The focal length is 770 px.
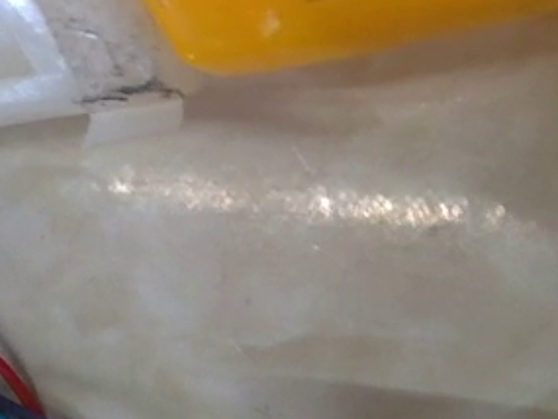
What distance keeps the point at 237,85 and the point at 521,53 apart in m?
0.040

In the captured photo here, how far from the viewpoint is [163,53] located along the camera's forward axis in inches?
3.09

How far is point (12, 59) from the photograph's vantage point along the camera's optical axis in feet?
0.279

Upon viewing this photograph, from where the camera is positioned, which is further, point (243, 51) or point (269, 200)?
point (269, 200)

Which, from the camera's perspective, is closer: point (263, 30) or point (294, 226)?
point (263, 30)

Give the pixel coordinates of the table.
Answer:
(541, 269)

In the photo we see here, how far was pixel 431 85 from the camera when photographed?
10.2 centimetres

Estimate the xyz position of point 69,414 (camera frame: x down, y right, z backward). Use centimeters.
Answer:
(3.3, -3.4, -12.6)

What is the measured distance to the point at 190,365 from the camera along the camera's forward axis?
117 mm

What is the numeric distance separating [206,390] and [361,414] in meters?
0.024

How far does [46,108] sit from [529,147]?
60mm

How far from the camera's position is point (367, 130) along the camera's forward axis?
10.6cm

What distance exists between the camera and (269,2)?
0.070 m

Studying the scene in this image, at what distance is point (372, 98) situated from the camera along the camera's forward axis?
0.344ft

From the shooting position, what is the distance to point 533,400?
0.324ft

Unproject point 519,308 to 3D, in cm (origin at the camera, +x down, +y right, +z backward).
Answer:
(1.2, 3.0, -9.9)

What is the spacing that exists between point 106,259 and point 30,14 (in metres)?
0.052
